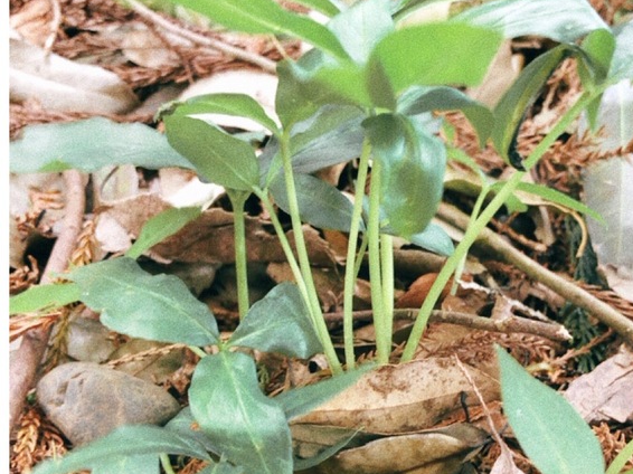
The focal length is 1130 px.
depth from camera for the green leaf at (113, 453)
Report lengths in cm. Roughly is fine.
40 centimetres
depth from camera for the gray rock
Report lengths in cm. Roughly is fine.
49 centimetres
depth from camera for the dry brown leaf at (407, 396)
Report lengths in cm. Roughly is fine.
47 centimetres
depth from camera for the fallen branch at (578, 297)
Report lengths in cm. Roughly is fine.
54 centimetres
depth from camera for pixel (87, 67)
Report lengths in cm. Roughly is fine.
65 centimetres
